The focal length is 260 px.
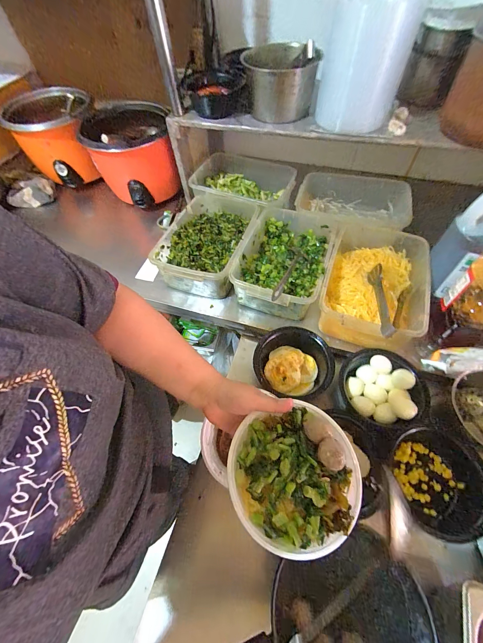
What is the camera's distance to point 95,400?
241 millimetres

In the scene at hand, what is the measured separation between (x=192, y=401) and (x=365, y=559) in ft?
1.32

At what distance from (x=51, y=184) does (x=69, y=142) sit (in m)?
0.21

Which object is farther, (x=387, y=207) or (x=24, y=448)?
(x=387, y=207)

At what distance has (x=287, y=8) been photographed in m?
0.67

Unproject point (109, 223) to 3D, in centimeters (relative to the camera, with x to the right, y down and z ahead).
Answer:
(-47.8, -35.6, 95.3)

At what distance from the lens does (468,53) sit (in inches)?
19.67

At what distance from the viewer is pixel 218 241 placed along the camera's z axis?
70.3 cm

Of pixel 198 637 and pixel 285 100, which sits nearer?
pixel 198 637

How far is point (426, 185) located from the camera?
83.5 cm

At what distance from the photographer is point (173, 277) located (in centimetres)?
65.6

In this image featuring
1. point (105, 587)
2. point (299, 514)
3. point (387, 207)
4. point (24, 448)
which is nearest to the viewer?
point (24, 448)

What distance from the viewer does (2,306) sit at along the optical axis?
19.6 cm

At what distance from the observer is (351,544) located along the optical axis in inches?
17.50

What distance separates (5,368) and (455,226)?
725 mm

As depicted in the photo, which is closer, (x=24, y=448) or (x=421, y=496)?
(x=24, y=448)

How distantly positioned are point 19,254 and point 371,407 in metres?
0.59

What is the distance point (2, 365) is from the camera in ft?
0.61

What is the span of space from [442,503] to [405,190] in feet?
2.43

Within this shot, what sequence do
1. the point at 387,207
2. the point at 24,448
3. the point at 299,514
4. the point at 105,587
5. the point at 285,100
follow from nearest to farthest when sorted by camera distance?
1. the point at 24,448
2. the point at 299,514
3. the point at 105,587
4. the point at 285,100
5. the point at 387,207

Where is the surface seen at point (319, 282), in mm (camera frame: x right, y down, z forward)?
(174, -86, 567)

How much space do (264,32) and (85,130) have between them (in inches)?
22.55

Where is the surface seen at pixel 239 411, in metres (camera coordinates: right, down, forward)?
(-0.002, 0.125, 0.358)
